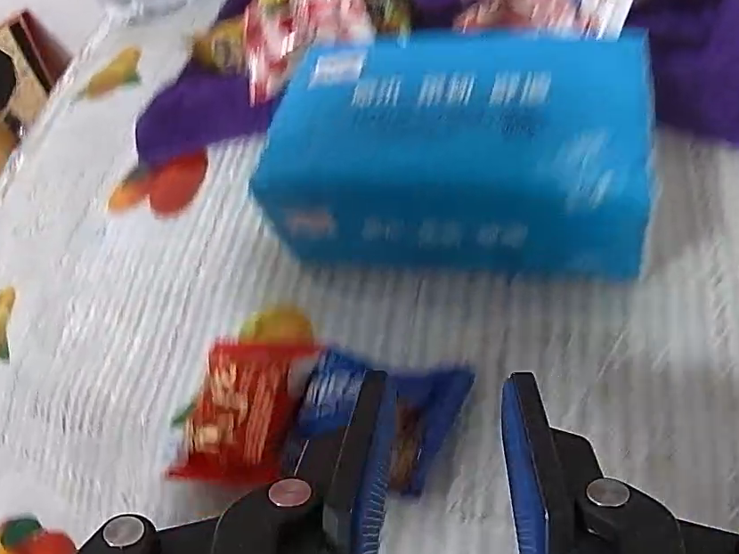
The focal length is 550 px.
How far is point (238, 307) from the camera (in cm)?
24.6
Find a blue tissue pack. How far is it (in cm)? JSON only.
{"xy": [429, 150], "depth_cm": 19.2}
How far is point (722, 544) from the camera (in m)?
0.063
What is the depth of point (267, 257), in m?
0.258
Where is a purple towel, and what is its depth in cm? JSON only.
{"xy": [716, 82], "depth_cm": 21.8}
